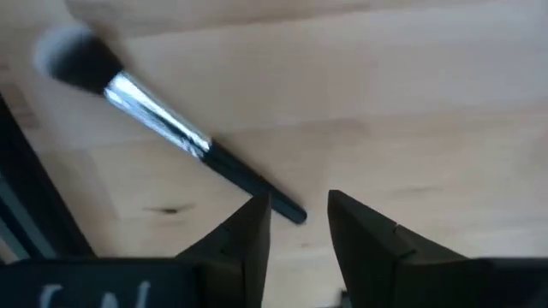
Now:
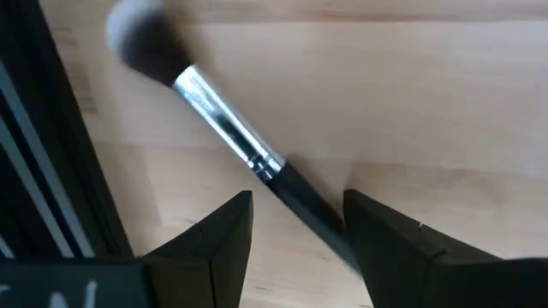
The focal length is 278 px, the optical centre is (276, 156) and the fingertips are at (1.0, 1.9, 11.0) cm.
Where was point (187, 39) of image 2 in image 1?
[113, 52]
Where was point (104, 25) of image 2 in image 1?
[33, 50]
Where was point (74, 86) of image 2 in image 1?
[11, 105]
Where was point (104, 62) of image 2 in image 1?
[34, 80]
